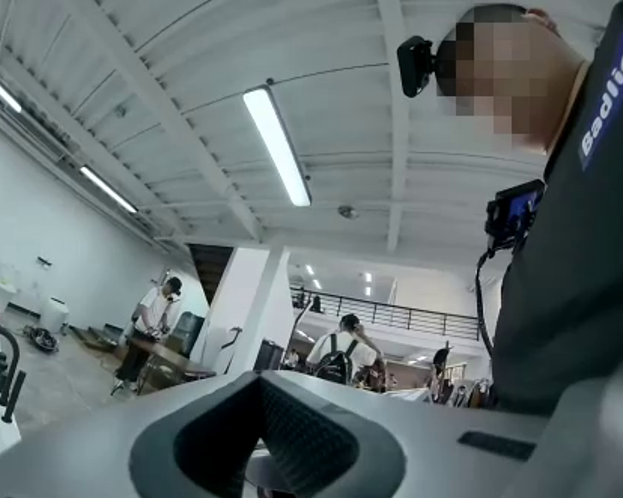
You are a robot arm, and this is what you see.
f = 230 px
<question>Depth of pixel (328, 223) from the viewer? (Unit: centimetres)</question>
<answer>327.1</answer>
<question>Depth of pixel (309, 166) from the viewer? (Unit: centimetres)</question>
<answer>238.3</answer>
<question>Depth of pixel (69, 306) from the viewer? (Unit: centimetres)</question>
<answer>296.5</answer>
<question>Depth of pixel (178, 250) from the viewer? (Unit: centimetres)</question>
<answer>483.4</answer>
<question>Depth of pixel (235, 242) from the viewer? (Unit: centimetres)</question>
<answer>382.6</answer>
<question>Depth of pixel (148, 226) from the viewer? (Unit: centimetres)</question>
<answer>436.6</answer>
